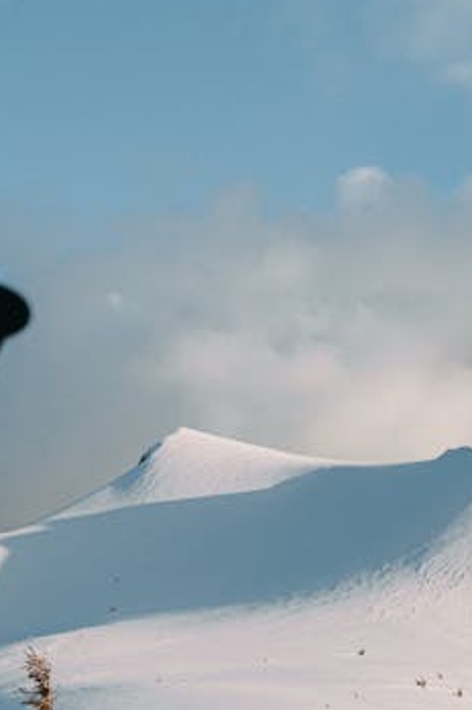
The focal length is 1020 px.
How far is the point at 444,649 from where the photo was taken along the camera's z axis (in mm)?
27472

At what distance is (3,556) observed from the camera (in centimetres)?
4590

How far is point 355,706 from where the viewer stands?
60.7ft

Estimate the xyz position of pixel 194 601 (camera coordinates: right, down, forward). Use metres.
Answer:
(-1.55, 9.10, 36.95)

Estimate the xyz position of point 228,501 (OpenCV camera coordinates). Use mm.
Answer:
(-362, 7574, 51986)

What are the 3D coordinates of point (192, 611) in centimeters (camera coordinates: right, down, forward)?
(-155, 907, 3532)

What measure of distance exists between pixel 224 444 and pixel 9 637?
32505 mm

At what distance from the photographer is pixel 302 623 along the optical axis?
31599mm

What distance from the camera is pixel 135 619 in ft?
113

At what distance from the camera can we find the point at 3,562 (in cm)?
4497

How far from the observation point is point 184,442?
64.9m

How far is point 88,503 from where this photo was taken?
55967 mm

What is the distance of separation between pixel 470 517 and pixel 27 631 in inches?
742

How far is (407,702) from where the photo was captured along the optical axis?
1936 centimetres
